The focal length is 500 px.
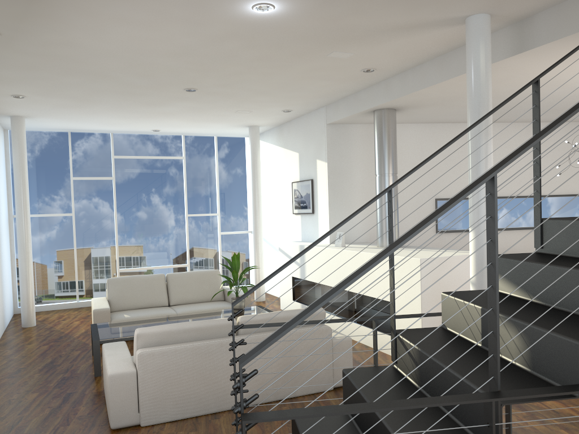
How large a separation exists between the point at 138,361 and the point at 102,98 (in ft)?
10.0

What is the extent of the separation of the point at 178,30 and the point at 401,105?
7.74ft

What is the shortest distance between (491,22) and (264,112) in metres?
3.11

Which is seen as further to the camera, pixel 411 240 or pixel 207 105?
pixel 411 240

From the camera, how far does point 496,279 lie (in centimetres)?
143

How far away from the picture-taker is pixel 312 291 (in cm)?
551

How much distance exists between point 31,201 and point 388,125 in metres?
4.79

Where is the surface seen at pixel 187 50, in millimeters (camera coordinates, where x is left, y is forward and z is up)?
(728, 3573, 1281)

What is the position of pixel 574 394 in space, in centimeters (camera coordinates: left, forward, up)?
(-85, 149, -49)

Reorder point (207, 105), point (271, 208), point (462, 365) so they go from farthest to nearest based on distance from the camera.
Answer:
point (271, 208) → point (207, 105) → point (462, 365)

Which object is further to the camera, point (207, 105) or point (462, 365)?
point (207, 105)

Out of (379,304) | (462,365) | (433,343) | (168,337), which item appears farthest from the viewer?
(379,304)

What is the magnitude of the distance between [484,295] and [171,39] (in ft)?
8.29

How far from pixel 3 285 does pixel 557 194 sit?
21.6 feet

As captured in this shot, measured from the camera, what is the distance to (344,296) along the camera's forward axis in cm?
490

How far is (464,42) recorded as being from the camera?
3599 mm

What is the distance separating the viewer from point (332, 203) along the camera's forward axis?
5705 mm

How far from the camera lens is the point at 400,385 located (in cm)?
208

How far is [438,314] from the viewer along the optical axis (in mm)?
2455

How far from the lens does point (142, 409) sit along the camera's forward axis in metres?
2.93

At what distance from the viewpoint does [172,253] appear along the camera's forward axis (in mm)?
7443

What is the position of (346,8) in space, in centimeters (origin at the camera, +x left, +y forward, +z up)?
(-33, 292, 129)

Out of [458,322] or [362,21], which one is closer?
[458,322]
